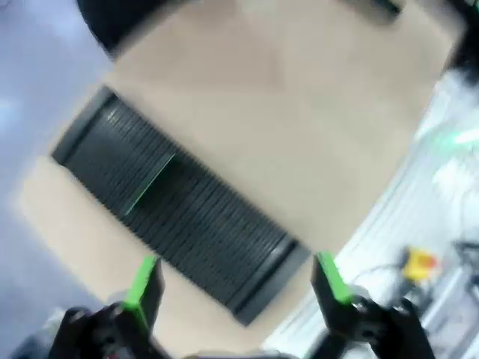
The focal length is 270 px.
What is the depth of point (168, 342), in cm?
45.3
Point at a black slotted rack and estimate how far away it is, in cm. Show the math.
Position in the image: (200, 226)
Edges: (146, 243), (206, 170)
Size in pixels = sqrt((206 - 146)^2 + (243 - 170)^2) = 94 px
True size: about 16.6 cm
Distance from the camera = focal length * true size / size in pixels = 270 * 16.6 / 94 = 47.7 cm
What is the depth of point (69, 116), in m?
0.474
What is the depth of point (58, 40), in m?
1.320
